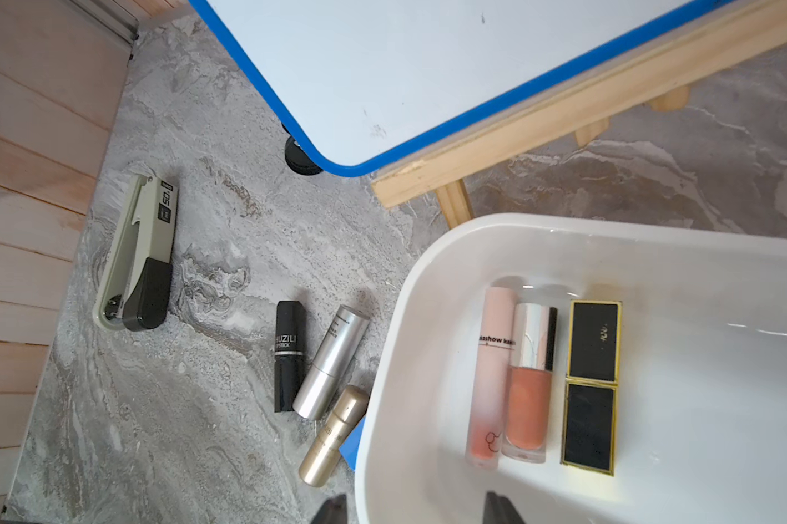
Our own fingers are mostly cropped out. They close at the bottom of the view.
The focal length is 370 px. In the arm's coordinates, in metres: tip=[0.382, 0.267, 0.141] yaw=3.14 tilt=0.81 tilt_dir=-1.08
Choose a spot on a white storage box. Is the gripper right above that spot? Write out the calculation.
White storage box: pixel (391, 356)
Spot straight below the gripper: (523, 464)
Offset right in the picture: about -0.050 m
Offset up in the picture: about 0.048 m
Picture right, in the arm's axes = (cos(yaw), sin(yaw)) = (cos(3.14), sin(3.14)) = (-1.000, 0.002)
Picture up, in the arm's axes = (-sin(yaw), cos(yaw)) = (-0.002, -1.000)
Move = offset right * picture right + offset up * picture up = -0.050 * (-1.000, 0.002) + 0.048 * (-0.002, -1.000) = (0.050, -0.048) m
Target = tip + move = (0.382, 0.267) + (0.050, -0.048) = (0.432, 0.219) m
Length of the move = sqrt(0.050^2 + (-0.048)^2) = 0.069 m
Lined up (within 0.02 m)? 0.069 >= 0.02, so no
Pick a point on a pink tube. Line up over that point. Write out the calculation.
Pink tube: pixel (490, 382)
Spot straight below the gripper: (523, 464)
Offset right in the picture: about -0.015 m
Offset up in the picture: about 0.038 m
Picture right, in the arm's axes = (cos(yaw), sin(yaw)) = (cos(3.14), sin(3.14)) = (-1.000, 0.002)
Picture up, in the arm's axes = (-sin(yaw), cos(yaw)) = (-0.002, -1.000)
Move = offset right * picture right + offset up * picture up = -0.015 * (-1.000, 0.002) + 0.038 * (-0.002, -1.000) = (0.015, -0.038) m
Target = tip + move = (0.382, 0.267) + (0.015, -0.038) = (0.397, 0.229) m
Length of the move = sqrt(0.015^2 + (-0.038)^2) = 0.041 m
Lined up already (within 0.02 m)? 0.041 >= 0.02, so no
